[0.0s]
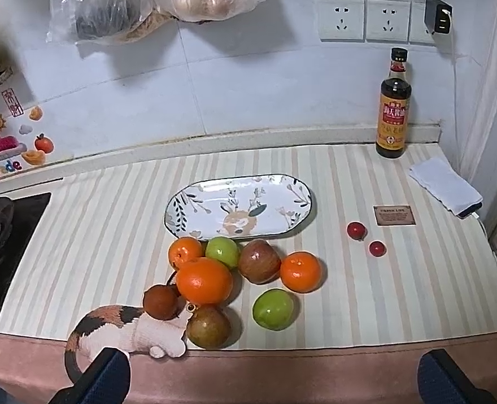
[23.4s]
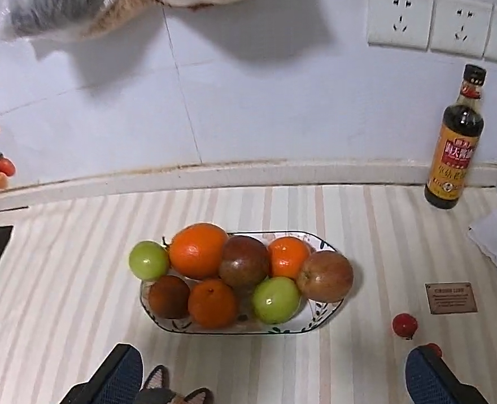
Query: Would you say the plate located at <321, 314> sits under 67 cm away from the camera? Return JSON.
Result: {"estimate": true}
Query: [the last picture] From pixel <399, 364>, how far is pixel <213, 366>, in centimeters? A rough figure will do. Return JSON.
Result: {"estimate_cm": 23}
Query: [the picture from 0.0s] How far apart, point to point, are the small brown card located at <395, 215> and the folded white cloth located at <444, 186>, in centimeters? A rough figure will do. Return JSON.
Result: {"estimate_cm": 13}
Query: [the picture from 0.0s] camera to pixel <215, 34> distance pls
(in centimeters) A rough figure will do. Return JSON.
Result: {"estimate_cm": 62}
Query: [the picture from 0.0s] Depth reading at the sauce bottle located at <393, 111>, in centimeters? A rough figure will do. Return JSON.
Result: {"estimate_cm": 63}
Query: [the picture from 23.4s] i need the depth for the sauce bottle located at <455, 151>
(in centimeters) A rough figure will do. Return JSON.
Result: {"estimate_cm": 44}
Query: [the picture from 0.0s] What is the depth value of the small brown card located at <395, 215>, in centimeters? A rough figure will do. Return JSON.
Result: {"estimate_cm": 60}
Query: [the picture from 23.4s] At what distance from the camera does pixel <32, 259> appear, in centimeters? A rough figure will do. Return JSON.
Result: {"estimate_cm": 56}
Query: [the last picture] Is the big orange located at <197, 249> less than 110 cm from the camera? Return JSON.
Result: {"estimate": true}
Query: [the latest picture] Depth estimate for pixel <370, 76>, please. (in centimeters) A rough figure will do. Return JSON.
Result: {"estimate_cm": 45}
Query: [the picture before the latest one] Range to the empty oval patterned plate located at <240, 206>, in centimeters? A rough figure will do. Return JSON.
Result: {"estimate_cm": 66}
